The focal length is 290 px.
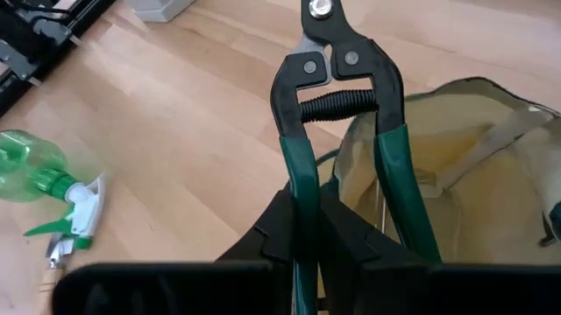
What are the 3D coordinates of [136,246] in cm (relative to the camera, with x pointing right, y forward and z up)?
(-16.2, 32.1, -10.1)

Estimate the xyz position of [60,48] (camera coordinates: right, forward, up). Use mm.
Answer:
(-417, 536, 207)

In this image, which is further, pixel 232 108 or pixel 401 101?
pixel 232 108

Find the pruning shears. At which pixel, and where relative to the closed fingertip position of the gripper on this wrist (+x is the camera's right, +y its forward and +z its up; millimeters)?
(337, 104), offset (11, -5, 38)

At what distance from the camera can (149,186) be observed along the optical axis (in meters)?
0.350

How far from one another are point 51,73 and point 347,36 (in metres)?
0.651

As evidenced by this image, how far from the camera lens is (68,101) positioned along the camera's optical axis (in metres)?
0.484

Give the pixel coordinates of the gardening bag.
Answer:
(456,166)

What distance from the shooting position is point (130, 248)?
32.3 cm

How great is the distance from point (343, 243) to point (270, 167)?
240 mm

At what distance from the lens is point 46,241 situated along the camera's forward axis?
36.7cm

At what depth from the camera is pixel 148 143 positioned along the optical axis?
1.253ft

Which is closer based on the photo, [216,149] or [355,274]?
[355,274]

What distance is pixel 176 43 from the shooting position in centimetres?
45.5

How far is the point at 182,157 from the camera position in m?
0.353

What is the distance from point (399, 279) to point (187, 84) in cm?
41.1

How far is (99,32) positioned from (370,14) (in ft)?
1.666

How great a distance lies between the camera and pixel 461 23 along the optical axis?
30.8 cm
